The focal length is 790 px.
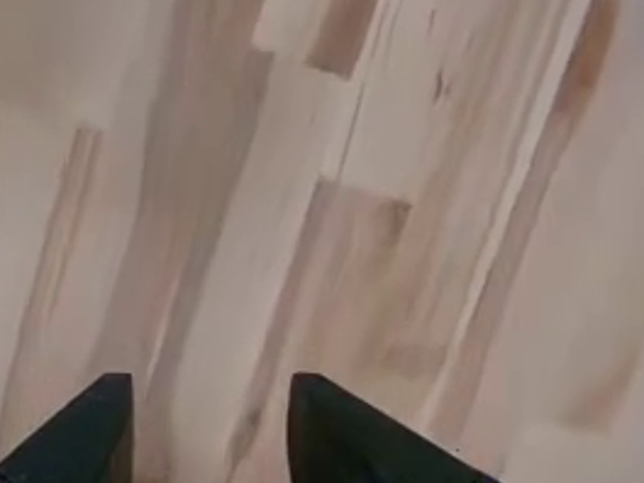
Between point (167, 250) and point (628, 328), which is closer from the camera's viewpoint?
point (167, 250)

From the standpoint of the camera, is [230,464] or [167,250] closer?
[167,250]

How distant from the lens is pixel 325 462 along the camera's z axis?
8.8cm

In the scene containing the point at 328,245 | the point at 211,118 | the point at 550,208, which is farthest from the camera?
the point at 550,208

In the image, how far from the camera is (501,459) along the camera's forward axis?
15.22 inches

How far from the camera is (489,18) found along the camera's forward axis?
34.7 cm

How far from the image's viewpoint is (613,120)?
1.230ft

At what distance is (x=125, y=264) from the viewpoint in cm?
31.1

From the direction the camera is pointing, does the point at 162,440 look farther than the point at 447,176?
No

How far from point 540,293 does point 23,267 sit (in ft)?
0.74

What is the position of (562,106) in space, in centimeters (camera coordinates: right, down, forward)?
(9.8, -5.7, 36.5)

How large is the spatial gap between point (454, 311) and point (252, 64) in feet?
0.46

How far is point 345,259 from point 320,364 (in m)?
0.05

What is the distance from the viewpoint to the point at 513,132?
36.0 centimetres

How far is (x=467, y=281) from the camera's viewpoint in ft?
1.20

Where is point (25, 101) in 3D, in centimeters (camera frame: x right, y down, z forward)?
(-11.2, -5.4, 28.8)

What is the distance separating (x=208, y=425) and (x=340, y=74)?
6.14 inches

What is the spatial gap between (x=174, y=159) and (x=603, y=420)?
238 millimetres

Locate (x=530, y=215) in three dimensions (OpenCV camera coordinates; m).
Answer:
(0.087, -0.011, 0.369)

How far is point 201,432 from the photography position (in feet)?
1.10

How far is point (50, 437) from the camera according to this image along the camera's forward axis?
78mm

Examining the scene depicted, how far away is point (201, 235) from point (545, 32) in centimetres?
16.6

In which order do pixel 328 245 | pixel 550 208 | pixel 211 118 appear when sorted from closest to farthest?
pixel 211 118
pixel 328 245
pixel 550 208
